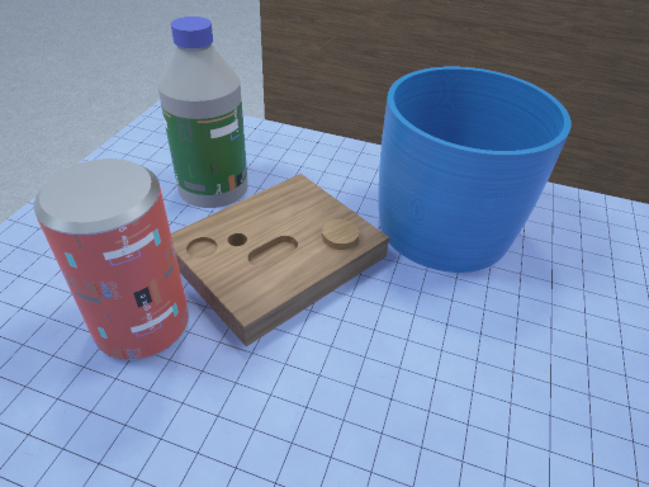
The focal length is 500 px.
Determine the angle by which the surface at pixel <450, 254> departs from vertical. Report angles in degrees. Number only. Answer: 7
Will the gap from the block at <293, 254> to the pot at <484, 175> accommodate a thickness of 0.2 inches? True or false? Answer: true
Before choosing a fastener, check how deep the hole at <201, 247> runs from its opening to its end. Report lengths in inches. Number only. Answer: 0.2
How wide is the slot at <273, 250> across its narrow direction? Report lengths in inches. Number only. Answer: 0.8
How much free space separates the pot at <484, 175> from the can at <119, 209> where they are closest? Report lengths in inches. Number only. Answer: 6.6
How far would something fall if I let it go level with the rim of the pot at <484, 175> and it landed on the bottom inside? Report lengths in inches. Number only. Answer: 4.5
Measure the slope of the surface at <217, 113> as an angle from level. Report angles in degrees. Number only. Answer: 90
